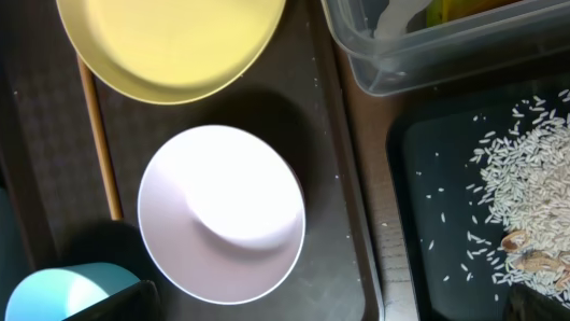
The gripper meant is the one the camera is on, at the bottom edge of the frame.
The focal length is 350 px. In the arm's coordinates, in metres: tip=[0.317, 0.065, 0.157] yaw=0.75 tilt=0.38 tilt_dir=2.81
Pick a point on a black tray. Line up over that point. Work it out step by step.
Black tray: pixel (460, 310)
Going straight down, the gripper lands at: (369, 213)
Offset right in the image ≈ 0.068 m
Offset up in the image ≈ -0.070 m
Image right, in the arm's axes = (cos(yaw), sin(yaw)) = (cos(0.75), sin(0.75)) = (0.732, 0.682)
Image up, in the arm's axes = (-sin(yaw), cos(yaw)) = (-0.682, 0.732)
Move = offset right × image right + offset up × image up = 0.068 × (0.732, 0.682) + (-0.070) × (-0.682, 0.732) = (0.098, -0.005) m
Target = tip + move = (0.317, 0.065) + (0.098, -0.005) = (0.415, 0.060) m
Length of the move = √(0.098² + (-0.005)²) = 0.098 m
Lined up before the move (within 0.02 m)? 0.098 ≥ 0.02, so no
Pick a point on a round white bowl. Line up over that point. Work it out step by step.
Round white bowl: pixel (221, 204)
Going straight down, the gripper lands at: (369, 213)
Offset right in the image ≈ -0.116 m
Offset up in the image ≈ 0.003 m
Image right, in the arm's axes = (cos(yaw), sin(yaw)) = (cos(0.75), sin(0.75)) = (0.732, 0.682)
Image up, in the arm's axes = (-sin(yaw), cos(yaw)) = (-0.682, 0.732)
Move = offset right × image right + offset up × image up = -0.116 × (0.732, 0.682) + 0.003 × (-0.682, 0.732) = (-0.087, -0.077) m
Target = tip + move = (0.317, 0.065) + (-0.087, -0.077) = (0.230, -0.012) m
Length of the move = √((-0.087)² + (-0.077)²) = 0.116 m
Lined up before the move (within 0.02 m)? 0.116 ≥ 0.02, so no
